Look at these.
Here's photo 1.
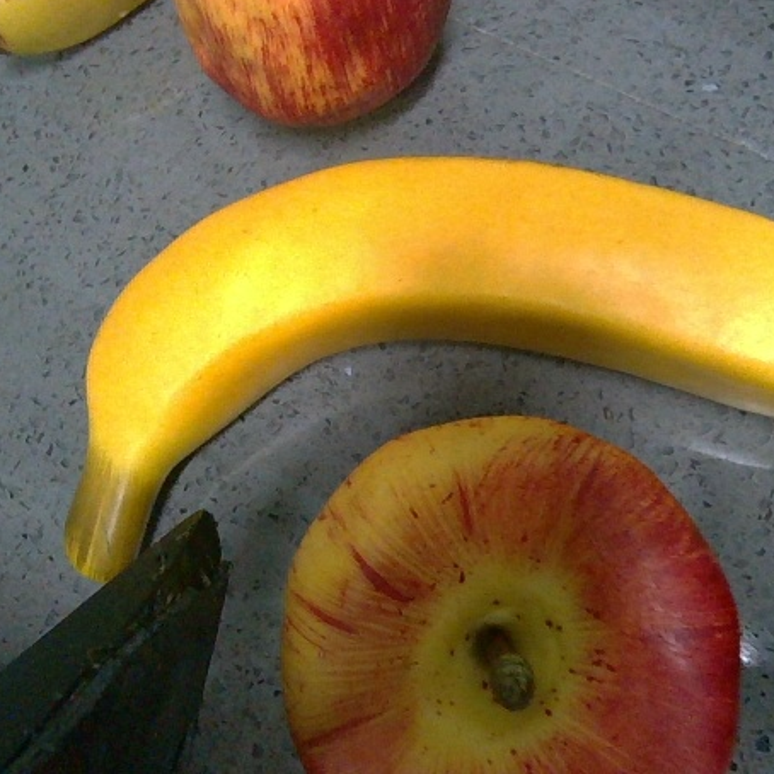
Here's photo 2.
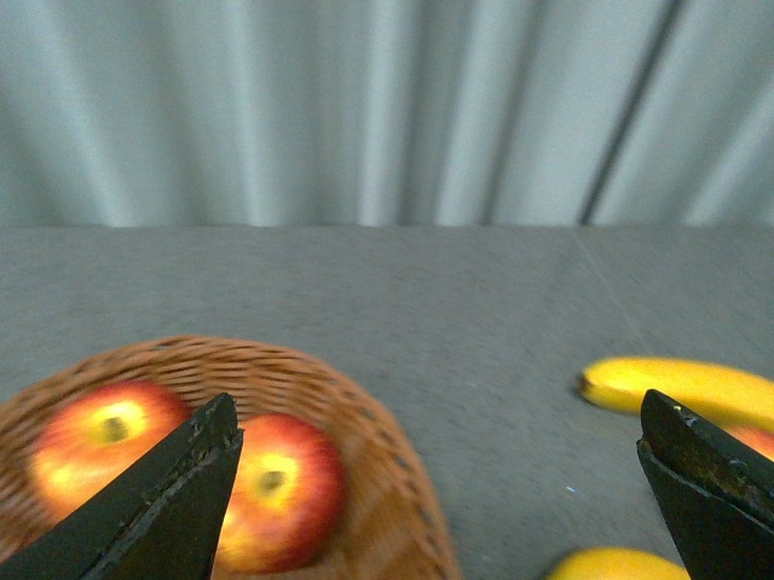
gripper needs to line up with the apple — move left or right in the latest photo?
Left
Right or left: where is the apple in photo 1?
Right
